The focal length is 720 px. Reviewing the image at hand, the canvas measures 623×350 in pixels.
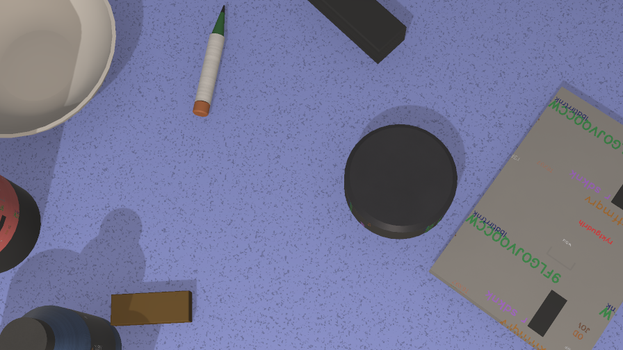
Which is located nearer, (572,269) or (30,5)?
(572,269)

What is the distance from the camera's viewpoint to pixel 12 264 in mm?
559

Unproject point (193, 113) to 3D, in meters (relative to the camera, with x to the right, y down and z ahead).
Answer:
(-0.098, -0.051, 0.596)

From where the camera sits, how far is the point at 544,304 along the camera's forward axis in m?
0.53

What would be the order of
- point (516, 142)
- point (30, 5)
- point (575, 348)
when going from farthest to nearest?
point (30, 5) > point (516, 142) > point (575, 348)

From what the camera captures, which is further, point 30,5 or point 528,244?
point 30,5

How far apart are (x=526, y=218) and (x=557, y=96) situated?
0.10 meters

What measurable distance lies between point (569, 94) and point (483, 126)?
0.07m

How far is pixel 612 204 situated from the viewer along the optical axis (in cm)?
54.8

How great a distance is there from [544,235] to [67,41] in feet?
1.39

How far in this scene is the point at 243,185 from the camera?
57.7 cm

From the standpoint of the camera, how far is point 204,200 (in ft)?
1.89

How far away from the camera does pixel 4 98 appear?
602mm

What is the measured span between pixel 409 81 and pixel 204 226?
0.20 m

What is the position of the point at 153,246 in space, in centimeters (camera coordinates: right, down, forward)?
(-12.5, 5.6, 56.6)

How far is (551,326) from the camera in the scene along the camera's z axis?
1.722 ft

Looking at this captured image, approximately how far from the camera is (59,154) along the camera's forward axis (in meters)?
0.59

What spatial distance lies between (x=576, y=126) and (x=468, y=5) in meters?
0.14

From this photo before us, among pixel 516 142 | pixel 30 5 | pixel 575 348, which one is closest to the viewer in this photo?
pixel 575 348

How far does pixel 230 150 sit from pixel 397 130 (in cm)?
13.8

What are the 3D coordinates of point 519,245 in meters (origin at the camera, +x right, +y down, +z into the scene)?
(0.157, 0.053, 0.542)

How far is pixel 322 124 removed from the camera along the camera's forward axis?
0.59 m
